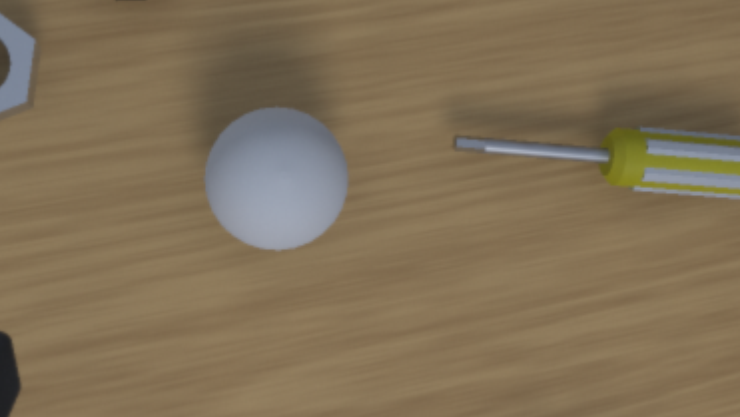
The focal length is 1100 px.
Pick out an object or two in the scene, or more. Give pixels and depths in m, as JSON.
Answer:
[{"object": "ball", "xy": [276, 178], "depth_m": 0.310}, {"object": "screwdriver", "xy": [653, 160], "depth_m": 0.355}]

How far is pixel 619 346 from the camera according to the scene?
0.373 metres

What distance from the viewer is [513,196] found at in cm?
36.7

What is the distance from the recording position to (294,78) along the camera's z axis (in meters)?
0.354

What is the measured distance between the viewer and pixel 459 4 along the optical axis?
36.5cm

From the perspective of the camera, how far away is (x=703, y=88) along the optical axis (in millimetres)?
380

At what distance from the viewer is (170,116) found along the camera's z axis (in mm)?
347

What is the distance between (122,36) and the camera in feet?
1.132

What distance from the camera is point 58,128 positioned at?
1.119 feet
